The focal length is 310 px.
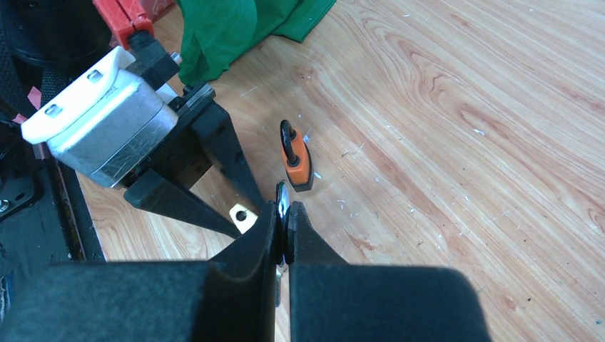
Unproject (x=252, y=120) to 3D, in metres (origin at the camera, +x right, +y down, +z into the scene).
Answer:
(-0.051, -0.052, 0.328)

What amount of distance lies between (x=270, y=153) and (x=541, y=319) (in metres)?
0.25

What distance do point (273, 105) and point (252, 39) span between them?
9.9 centimetres

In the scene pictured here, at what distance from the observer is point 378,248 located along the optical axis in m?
0.25

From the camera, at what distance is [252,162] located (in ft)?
1.01

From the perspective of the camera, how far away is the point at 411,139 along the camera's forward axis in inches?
11.27

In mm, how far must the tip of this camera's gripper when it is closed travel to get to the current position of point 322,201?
131

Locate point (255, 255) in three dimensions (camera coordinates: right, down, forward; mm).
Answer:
(-12, 23, 82)

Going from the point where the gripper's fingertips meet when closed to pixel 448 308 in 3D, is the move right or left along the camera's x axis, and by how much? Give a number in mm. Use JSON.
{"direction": "right", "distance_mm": 21}

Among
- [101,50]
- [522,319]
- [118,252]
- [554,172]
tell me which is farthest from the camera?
[118,252]

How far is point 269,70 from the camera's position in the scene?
13.92 inches

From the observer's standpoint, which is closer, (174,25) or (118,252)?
(118,252)

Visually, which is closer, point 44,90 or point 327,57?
point 44,90

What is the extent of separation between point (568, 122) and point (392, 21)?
20.1 cm

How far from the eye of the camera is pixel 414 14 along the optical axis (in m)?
0.35

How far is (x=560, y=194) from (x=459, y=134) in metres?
0.09

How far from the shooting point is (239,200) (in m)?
0.29

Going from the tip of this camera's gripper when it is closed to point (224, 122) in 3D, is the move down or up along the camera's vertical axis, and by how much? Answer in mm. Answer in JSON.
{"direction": "up", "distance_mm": 48}

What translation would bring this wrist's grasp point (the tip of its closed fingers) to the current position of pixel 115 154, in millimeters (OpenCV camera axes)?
(-71, -26, -23)

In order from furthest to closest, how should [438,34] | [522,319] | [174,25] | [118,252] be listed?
[174,25] > [438,34] > [118,252] > [522,319]

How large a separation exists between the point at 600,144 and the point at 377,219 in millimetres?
196

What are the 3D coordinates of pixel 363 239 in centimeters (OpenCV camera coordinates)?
(5.3, 5.9, 25.7)

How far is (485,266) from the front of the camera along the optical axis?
0.23m

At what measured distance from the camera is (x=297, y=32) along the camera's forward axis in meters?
0.36

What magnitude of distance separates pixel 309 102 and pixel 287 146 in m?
0.11

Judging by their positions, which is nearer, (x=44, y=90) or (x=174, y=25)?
(x=44, y=90)

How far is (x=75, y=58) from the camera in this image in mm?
172
